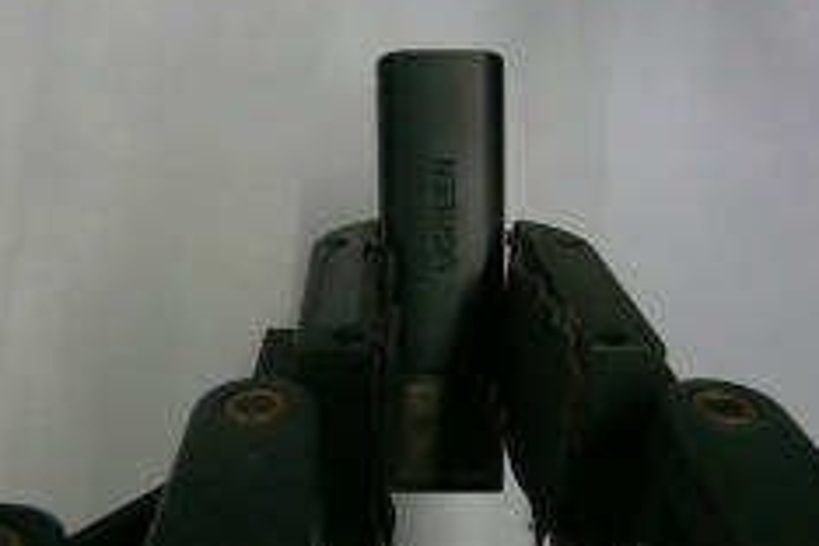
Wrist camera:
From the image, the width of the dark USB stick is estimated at 13 millimetres.
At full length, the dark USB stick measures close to 54 millimetres.
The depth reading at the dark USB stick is 94 millimetres.
